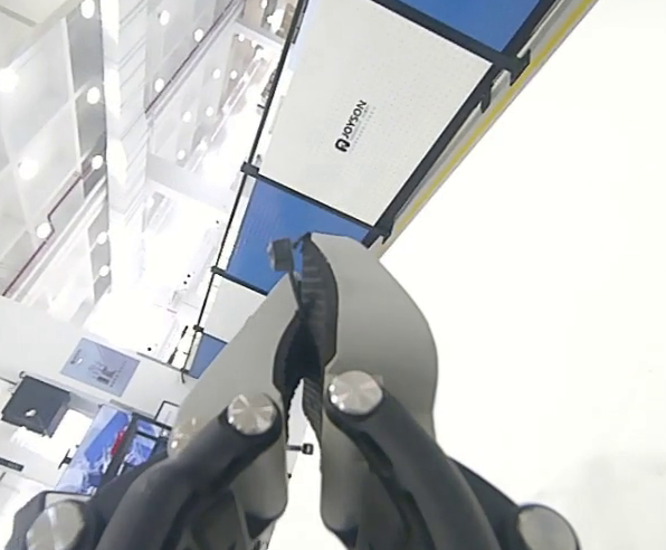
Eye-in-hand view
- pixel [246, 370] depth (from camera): 0.10 m.
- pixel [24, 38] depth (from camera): 5.97 m.
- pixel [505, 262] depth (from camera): 0.36 m.
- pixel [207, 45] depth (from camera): 7.79 m.
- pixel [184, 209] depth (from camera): 7.45 m.
